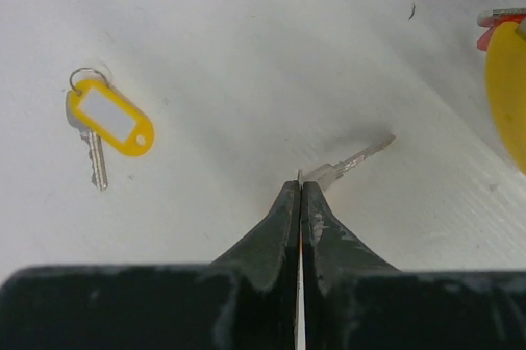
true distance the yellow grip seen at [520, 65] to the small metal key seen at [89, 135] (centimetres) ... 19
the yellow-tagged key seen at [98, 106] overall length (centimetres) ... 5
depth of the small metal key seen at [89, 135] (centimetres) ... 20
